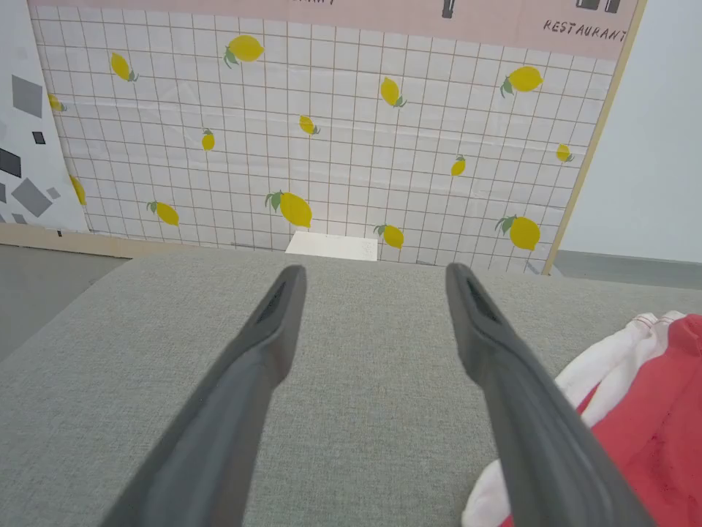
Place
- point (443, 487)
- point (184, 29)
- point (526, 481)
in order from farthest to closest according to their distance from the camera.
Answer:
point (184, 29) > point (443, 487) > point (526, 481)

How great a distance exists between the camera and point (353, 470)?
20.9cm

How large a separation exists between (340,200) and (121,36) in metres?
0.586

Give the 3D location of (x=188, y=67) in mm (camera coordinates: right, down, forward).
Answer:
(-354, -426, 759)

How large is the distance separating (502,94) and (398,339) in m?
0.679

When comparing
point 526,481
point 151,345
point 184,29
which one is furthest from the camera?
point 184,29

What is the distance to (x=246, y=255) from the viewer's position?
1.437ft

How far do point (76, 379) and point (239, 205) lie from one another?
0.708 m

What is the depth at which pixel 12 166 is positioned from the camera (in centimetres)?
90.7

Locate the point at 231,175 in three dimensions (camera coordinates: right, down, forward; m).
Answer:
(-0.297, -0.221, 0.884)

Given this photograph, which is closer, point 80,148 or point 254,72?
point 254,72

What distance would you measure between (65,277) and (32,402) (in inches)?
35.79

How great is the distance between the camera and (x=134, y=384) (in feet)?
0.852

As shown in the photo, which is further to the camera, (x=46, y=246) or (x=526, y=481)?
(x=46, y=246)

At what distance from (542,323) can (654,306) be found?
0.158 meters

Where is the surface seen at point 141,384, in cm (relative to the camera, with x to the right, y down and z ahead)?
(-15.0, 8.7, 25.9)

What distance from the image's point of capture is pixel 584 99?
0.738m

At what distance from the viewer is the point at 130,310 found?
33.7 centimetres

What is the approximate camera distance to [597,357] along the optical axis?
28.9 cm

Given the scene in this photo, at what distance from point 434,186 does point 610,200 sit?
1.891ft

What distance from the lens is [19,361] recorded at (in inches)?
11.02

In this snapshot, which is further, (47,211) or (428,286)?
(47,211)

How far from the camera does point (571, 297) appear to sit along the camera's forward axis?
382 mm
